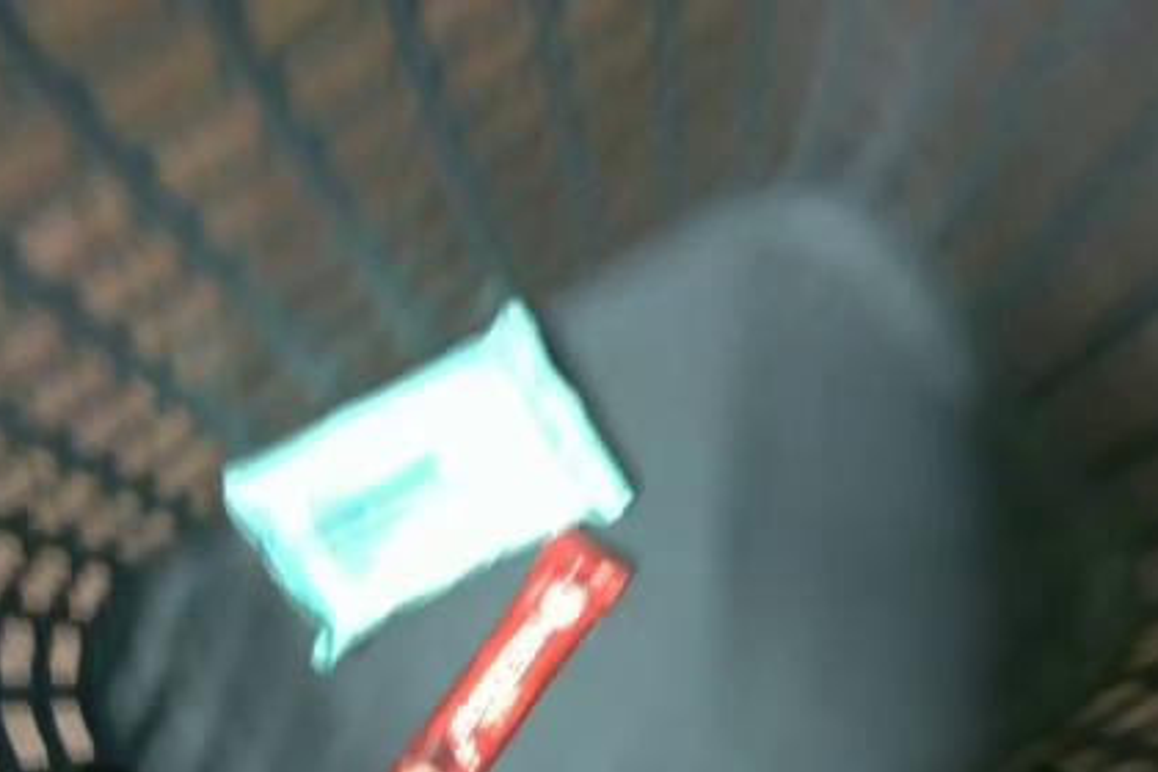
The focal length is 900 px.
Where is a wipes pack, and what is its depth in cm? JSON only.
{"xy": [456, 464], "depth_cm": 32.2}
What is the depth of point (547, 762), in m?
0.32
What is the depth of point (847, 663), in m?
0.31
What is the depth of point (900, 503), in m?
0.33
